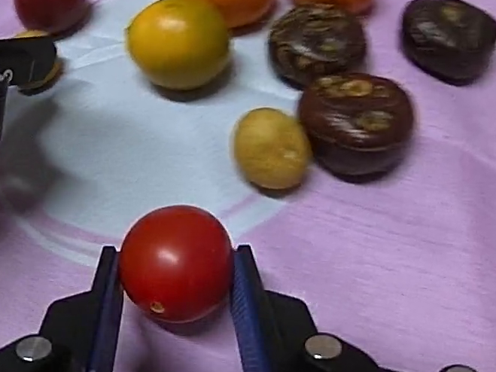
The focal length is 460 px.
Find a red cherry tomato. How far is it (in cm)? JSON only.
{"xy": [176, 263], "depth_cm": 10.2}
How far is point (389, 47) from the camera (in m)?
0.185
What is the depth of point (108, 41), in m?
0.220
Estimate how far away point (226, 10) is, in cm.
19.5
